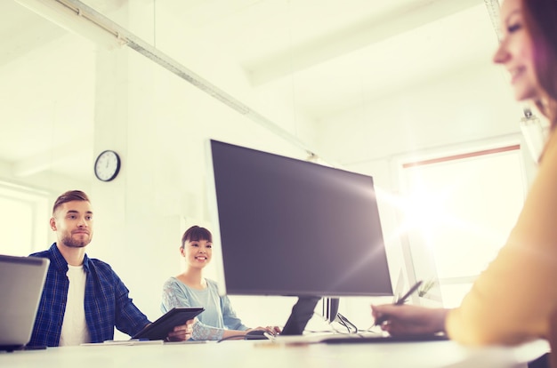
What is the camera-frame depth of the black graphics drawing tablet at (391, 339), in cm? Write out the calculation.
Edges: (320, 340), (447, 337)
Actual span across the line of sight ≈ 28.1 cm
Span in pixels = √((447 - 320)² + (340 - 337)²) = 127 px
Focal length ≈ 520 px
Depth = focal length × actual span / span in pixels = 520 × 28.1 / 127 = 115.1 cm
